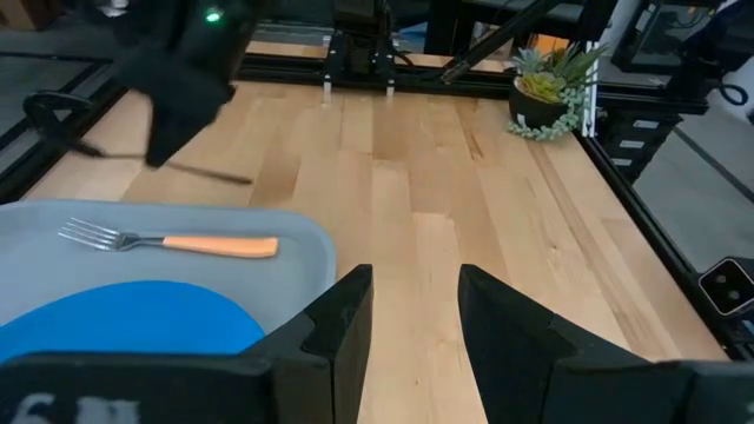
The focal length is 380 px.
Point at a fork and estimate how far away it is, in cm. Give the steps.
Location: (100, 237)
Edges: (59, 231), (276, 253)
Apparent span = √((276 - 59)² + (253 - 231)²) = 218 px
Actual span ≈ 22.4 cm
Distance from the camera = focal length · actual span / apparent span = 380 · 22.4 / 218 = 39.0 cm
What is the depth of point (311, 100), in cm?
63.8
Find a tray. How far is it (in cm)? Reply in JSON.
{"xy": [51, 266], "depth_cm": 35.5}
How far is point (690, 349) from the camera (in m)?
0.358
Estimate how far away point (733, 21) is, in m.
0.631
